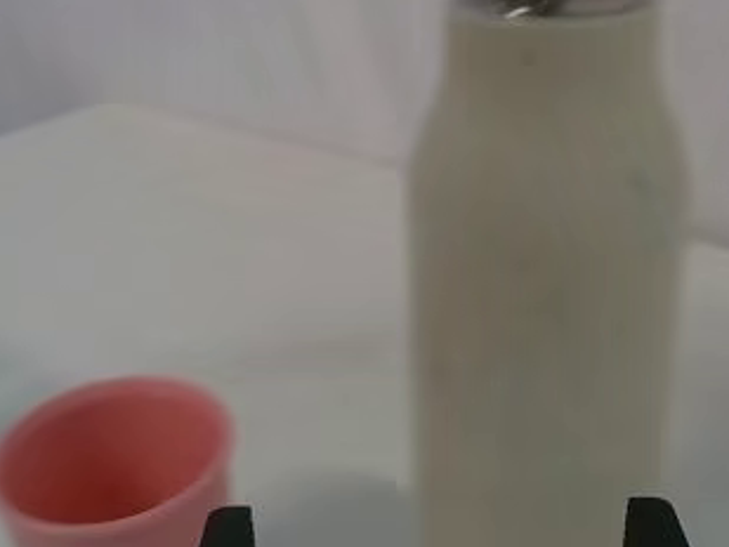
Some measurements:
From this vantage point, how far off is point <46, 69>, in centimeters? about 86.7 cm
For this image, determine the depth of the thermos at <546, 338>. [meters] about 0.210 m
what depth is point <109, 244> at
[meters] about 0.599 m
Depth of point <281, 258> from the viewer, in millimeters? about 561 mm
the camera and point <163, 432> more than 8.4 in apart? yes
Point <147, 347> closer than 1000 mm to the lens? yes
